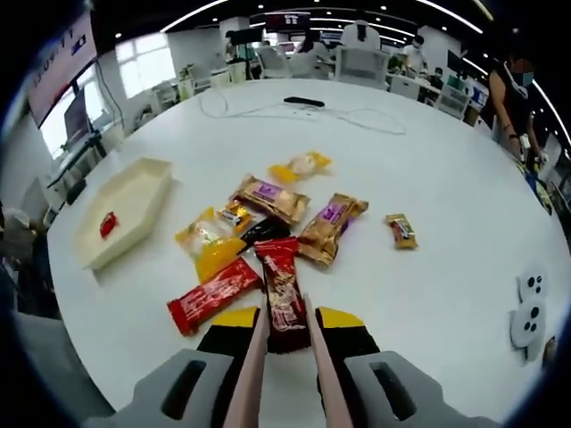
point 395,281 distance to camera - 5.7 inches.
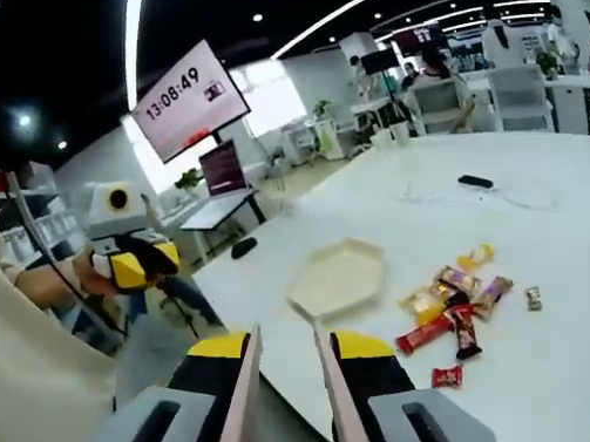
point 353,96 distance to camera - 231.7 inches.
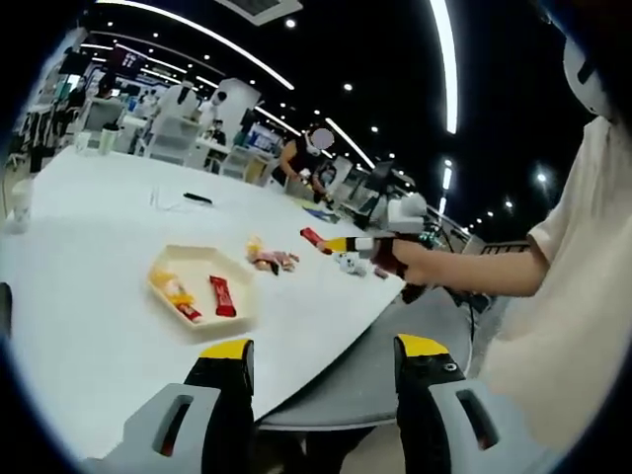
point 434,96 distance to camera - 87.7 inches.
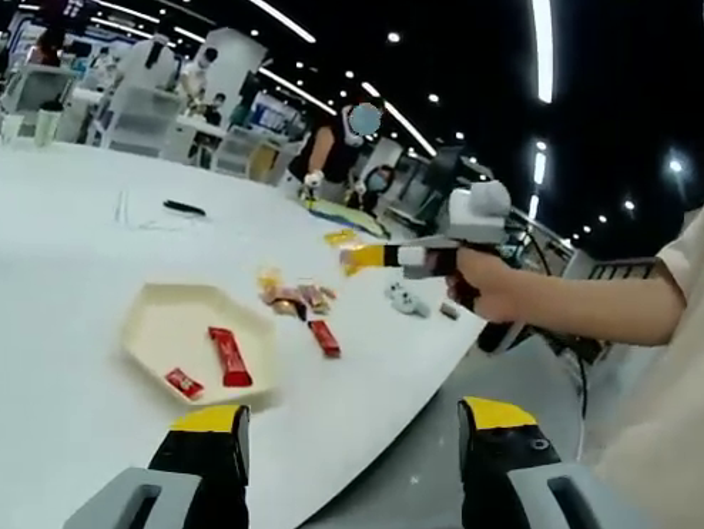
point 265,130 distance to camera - 190.0 inches.
